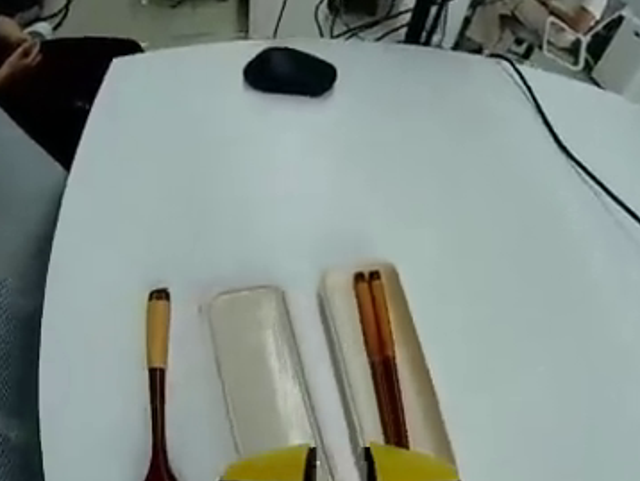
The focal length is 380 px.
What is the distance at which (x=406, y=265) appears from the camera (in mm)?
276

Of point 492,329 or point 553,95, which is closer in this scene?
point 492,329

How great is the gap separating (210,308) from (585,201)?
1.336 feet

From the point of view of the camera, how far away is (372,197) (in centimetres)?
31.0

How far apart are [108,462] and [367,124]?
1.177ft

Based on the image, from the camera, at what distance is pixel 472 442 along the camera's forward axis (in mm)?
206

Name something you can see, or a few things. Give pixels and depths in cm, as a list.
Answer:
- pale lid (263, 379): 21.7 cm
- white worktop (492, 219): 31.6 cm
- chopsticks (378, 347): 22.8 cm
- black mouse (290, 72): 37.0 cm
- spoon (158, 424): 19.0 cm

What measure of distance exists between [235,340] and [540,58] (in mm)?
2582

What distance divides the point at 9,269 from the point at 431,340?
1.079 feet

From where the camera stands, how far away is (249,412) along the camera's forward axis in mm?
204

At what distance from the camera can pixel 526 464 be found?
198 millimetres

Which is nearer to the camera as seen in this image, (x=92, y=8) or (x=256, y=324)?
(x=256, y=324)

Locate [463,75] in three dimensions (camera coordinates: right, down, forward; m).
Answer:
(0.194, -0.232, 0.462)

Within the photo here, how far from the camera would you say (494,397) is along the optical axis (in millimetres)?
225

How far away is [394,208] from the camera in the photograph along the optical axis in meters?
0.306

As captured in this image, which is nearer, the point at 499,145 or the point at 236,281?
the point at 236,281

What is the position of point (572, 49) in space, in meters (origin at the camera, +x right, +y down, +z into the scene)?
(1.392, -1.126, 1.579)

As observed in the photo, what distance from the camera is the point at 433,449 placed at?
19.0 centimetres
